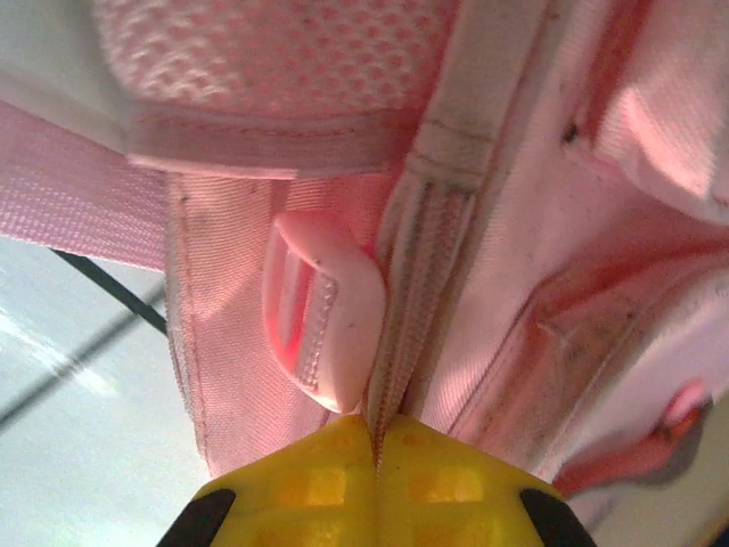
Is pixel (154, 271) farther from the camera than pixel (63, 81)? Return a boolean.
true

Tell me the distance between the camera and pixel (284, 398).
Judging by eye, pixel (284, 398) is 120 mm from the camera.

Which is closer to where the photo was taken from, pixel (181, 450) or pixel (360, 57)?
Of pixel (181, 450) and pixel (360, 57), the lower depth value goes to pixel (360, 57).

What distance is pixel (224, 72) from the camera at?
Looking through the camera, pixel (224, 72) is about 74 mm away.

